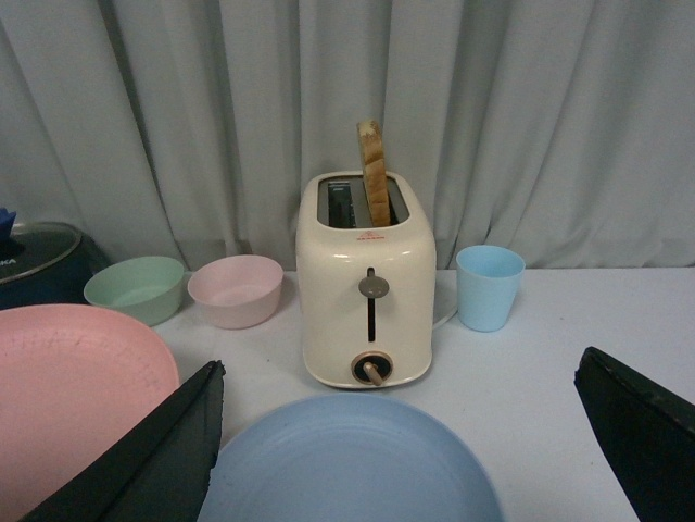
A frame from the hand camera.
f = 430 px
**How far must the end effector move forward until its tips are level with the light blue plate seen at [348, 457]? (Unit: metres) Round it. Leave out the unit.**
0.16

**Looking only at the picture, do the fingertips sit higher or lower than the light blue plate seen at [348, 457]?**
higher

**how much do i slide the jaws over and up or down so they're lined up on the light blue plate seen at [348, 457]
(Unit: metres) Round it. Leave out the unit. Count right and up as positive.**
(-0.01, -0.25)

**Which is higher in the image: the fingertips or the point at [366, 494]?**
the fingertips

